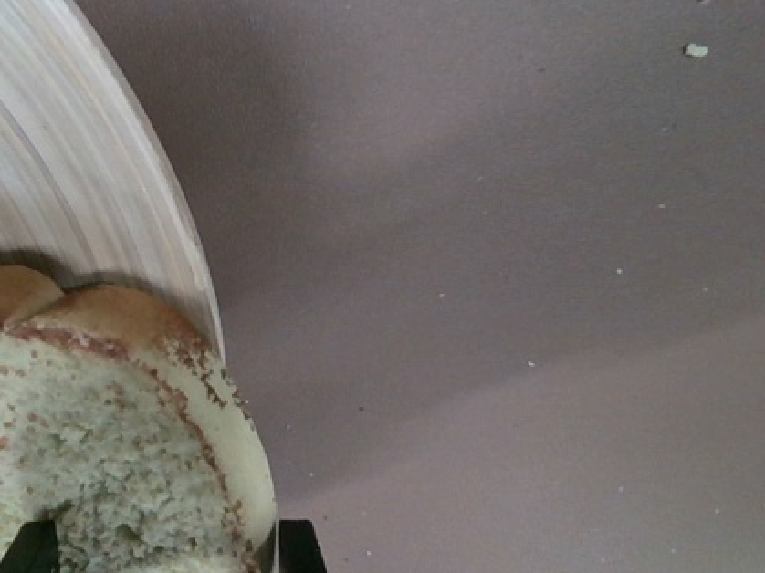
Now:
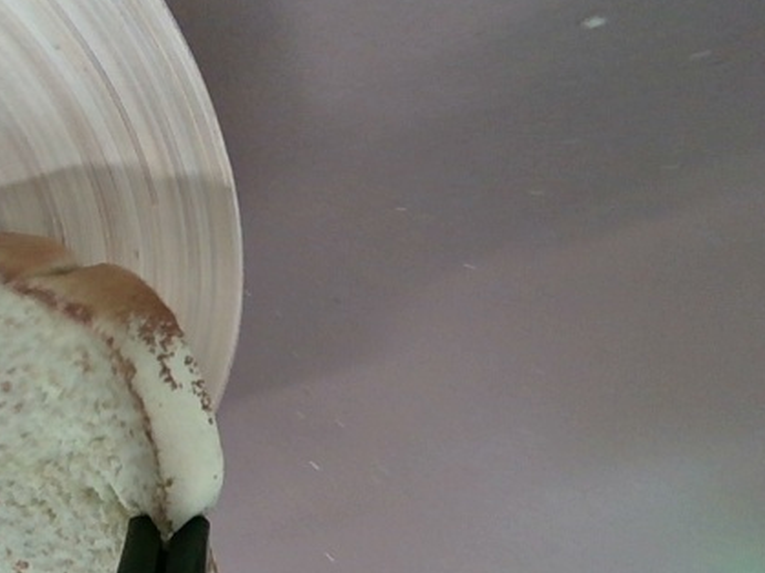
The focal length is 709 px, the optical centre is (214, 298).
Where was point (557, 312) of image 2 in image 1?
[647, 419]
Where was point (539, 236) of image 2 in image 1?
[623, 326]
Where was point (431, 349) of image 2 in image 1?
[484, 465]
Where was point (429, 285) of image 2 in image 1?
[480, 389]
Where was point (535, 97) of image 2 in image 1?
[618, 150]
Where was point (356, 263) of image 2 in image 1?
[385, 363]
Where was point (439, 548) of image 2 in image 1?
out of view
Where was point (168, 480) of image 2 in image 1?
moved
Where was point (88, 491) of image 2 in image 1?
moved
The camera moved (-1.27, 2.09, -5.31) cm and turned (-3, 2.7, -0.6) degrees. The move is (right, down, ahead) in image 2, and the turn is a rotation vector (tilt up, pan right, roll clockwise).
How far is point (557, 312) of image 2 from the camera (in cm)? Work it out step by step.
In image 1: (647, 419)
Lens distortion: small
Corrected for the turn = (647, 419) rotated by (3, -2.7, 0.6) degrees = (598, 383)
Disparity in y = 383 - 312 = 71 px
Pixels from centre = 383 - 298 = 85 px
Depth = (focal length * move down - pixels from centre * move ahead) / disparity = (709 * 2.09 - 85 * (-5.31)) / 71 = (1481.81 - (-451.35)) / 71 = 1933.16 / 71 = 27.2 cm
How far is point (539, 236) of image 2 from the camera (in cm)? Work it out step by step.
In image 1: (623, 326)
Lens distortion: small
Corrected for the turn = (623, 326) rotated by (3, -2.7, 0.6) degrees = (579, 293)
Disparity in y = 293 - 236 = 57 px
Pixels from centre = 293 - 298 = -5 px
Depth = (focal length * move down - pixels from centre * move ahead) / disparity = (709 * 2.09 - (-5) * (-5.31)) / 57 = (1481.81 - 26.55) / 57 = 1455.26 / 57 = 25.5 cm
